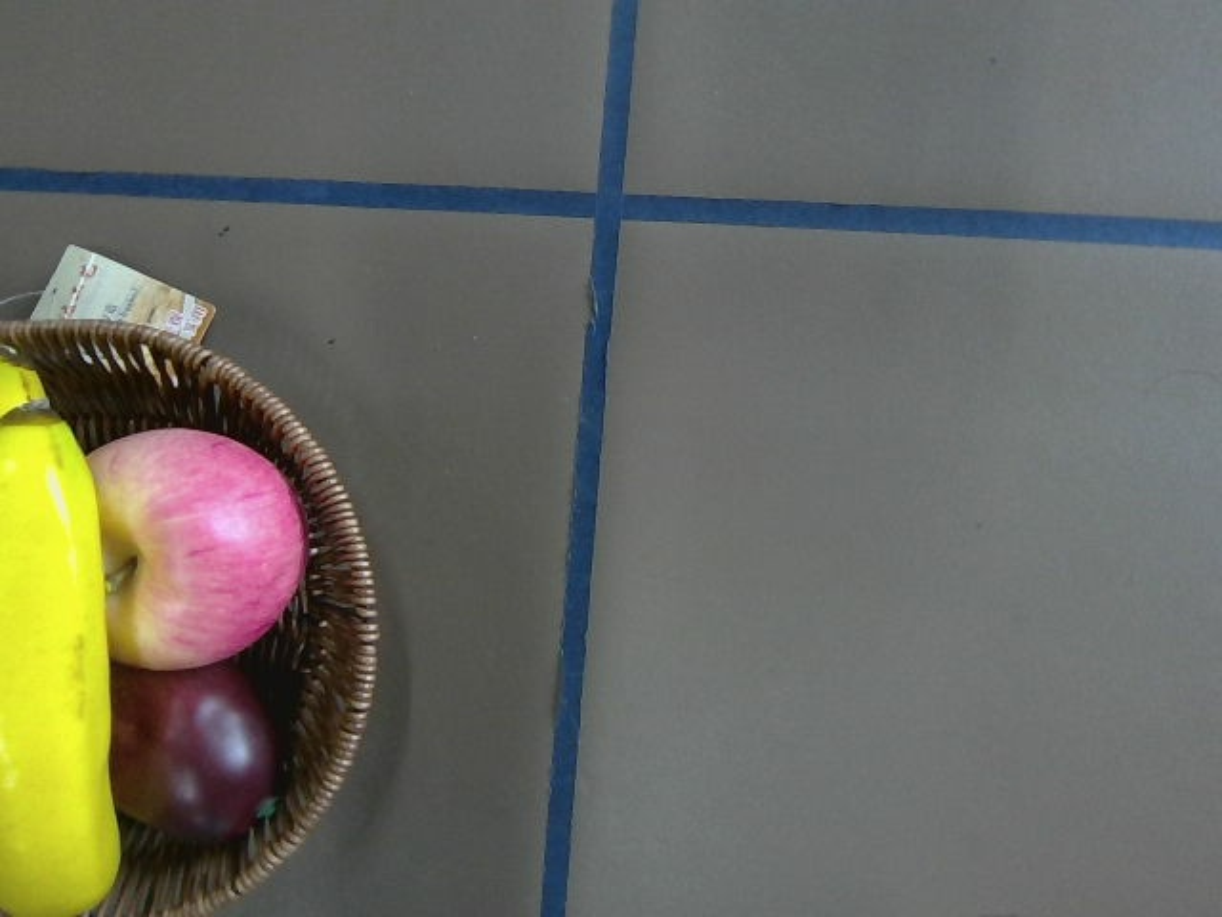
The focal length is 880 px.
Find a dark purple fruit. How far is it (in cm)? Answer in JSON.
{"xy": [193, 736], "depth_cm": 30.7}
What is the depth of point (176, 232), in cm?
36.7
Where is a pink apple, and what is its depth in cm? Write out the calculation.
Pixel: (205, 543)
Edges: (190, 430), (216, 659)
Span in the image = sqrt((216 - 190)^2 + (659 - 430)^2) = 230 px
Real span: about 7.8 cm
Depth = focal length * real span / span in the image = 880 * 7.8 / 230 = 29.8 cm
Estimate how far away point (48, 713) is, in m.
0.255
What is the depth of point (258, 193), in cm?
36.2
